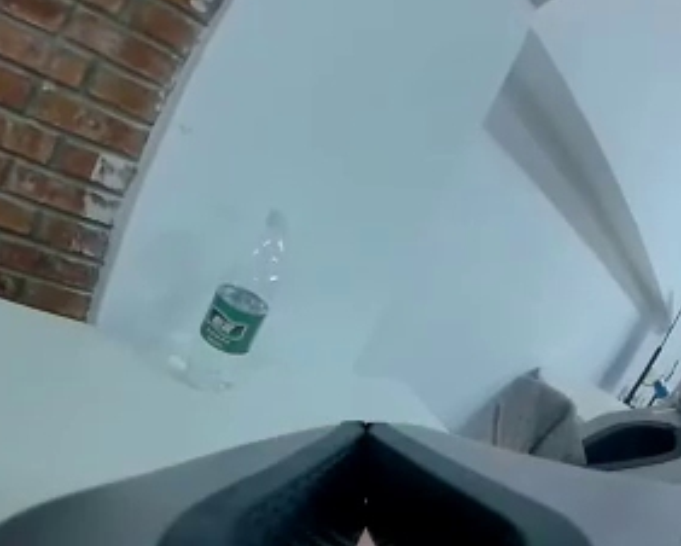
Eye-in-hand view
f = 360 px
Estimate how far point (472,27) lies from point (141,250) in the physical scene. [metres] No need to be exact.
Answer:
About 0.56 metres apart.
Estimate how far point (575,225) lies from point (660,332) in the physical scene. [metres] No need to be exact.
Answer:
About 2.94 metres apart.
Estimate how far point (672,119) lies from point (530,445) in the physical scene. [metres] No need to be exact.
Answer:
About 1.69 metres apart.
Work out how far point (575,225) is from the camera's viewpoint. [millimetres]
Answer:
Around 1255 millimetres.
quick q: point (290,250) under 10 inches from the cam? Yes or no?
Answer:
no
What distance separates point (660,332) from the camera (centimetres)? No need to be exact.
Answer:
Maybe 292 centimetres.
